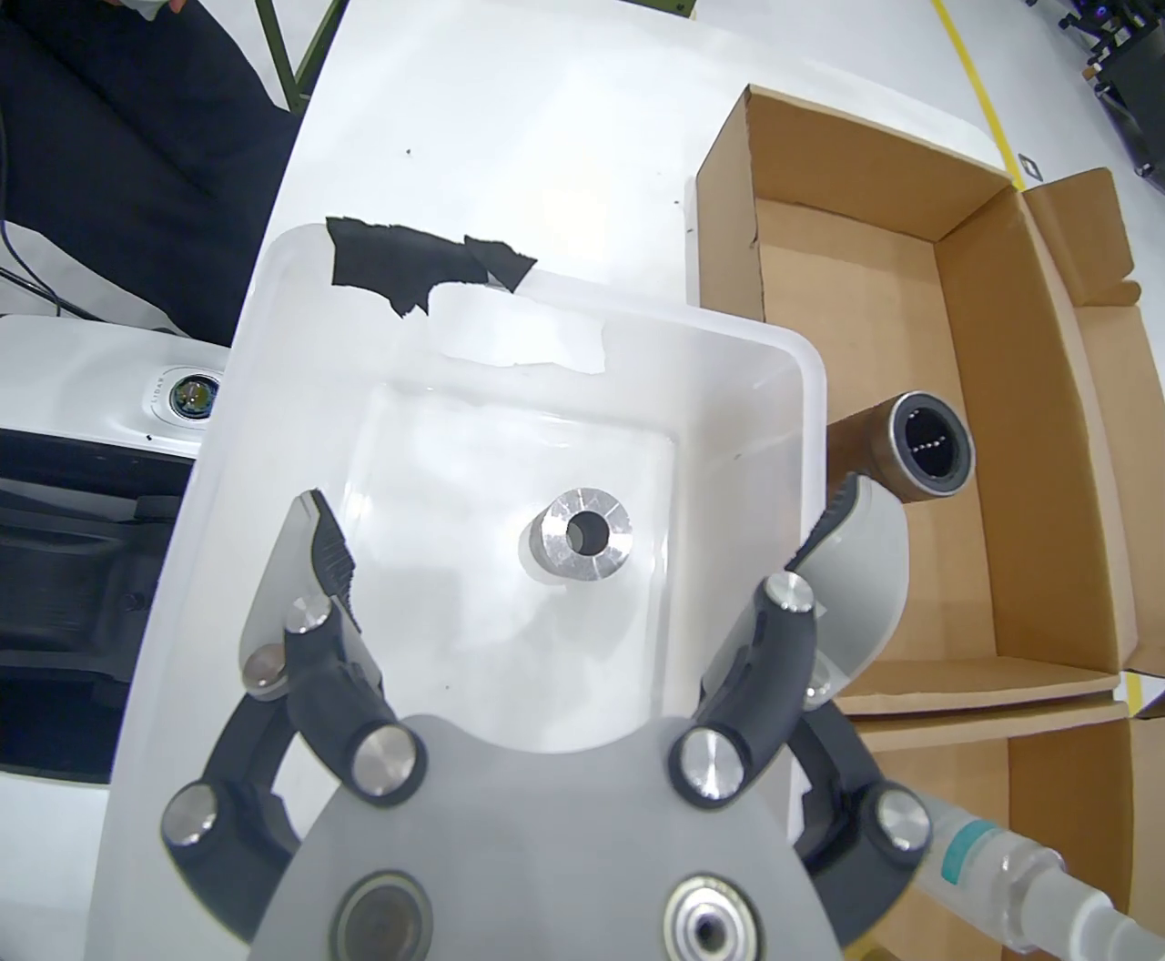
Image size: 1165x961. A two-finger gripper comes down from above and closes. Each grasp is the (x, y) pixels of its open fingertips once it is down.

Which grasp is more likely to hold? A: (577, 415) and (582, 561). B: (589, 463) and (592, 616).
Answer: B

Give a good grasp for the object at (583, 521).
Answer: [[555, 479], [594, 599]]

